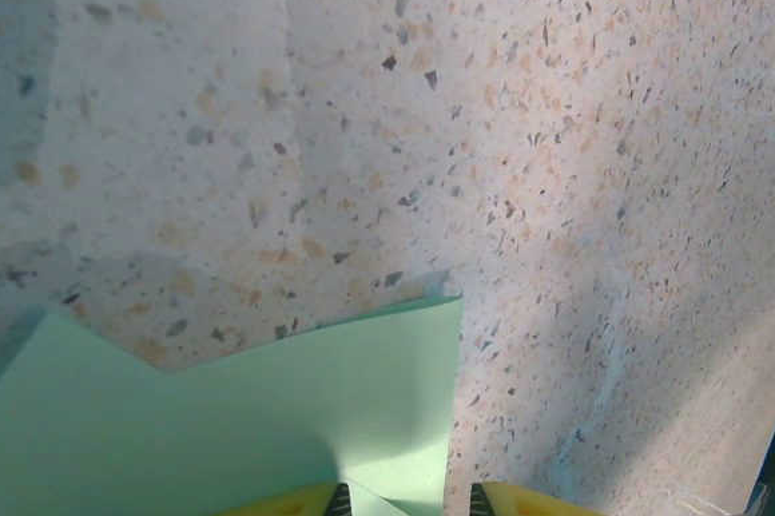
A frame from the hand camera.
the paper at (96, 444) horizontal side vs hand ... left
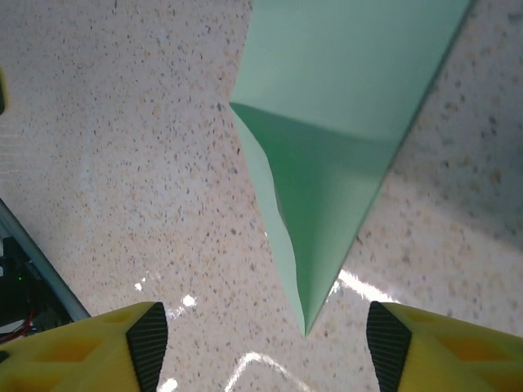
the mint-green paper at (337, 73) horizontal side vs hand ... right
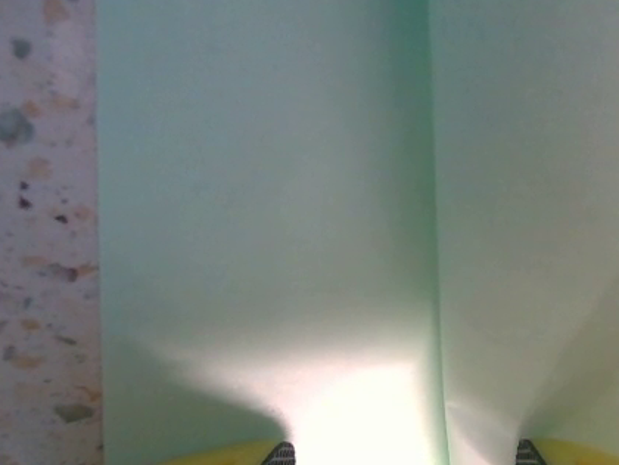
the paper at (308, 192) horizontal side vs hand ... left
